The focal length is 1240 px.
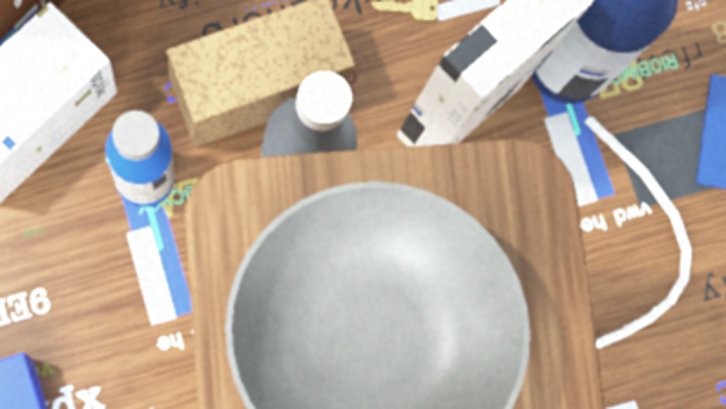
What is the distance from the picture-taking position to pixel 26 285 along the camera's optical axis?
89.2 centimetres

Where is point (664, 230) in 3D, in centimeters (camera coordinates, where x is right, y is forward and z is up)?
(22.4, 96.2, -2.0)

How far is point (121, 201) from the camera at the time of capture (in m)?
0.914

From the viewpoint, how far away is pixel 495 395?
617 millimetres

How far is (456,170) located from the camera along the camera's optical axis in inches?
26.44

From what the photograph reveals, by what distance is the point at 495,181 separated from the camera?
26.49 inches

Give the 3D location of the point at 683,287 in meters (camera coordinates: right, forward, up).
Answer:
(0.234, 0.949, -0.062)

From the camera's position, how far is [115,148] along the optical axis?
810mm

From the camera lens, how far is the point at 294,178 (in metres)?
0.660

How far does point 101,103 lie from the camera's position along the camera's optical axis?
36.12 inches
